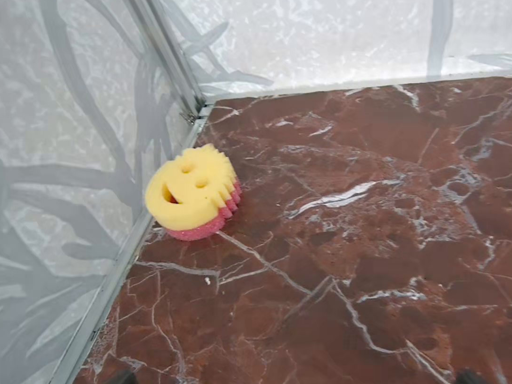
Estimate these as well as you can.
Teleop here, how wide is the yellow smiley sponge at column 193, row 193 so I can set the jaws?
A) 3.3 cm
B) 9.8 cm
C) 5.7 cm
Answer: B
